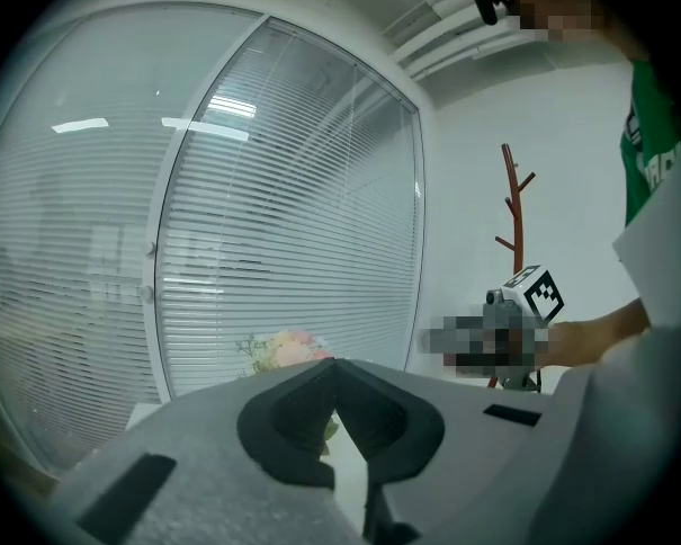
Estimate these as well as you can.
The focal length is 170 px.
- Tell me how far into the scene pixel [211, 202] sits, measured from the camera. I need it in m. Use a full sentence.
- The range from the camera to pixel [211, 202] is 0.361 meters.
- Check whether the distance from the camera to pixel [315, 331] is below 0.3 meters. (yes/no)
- No.
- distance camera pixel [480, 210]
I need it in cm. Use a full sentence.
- From the viewpoint of this photo, pixel [480, 210] is 69.0 centimeters away.
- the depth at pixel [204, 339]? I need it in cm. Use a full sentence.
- Pixel [204, 339] lies at roughly 36.1 centimeters from the camera.
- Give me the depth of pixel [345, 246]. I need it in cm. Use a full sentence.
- Pixel [345, 246] is at a depth of 61.8 centimeters.
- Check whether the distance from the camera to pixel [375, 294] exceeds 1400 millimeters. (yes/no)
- No.
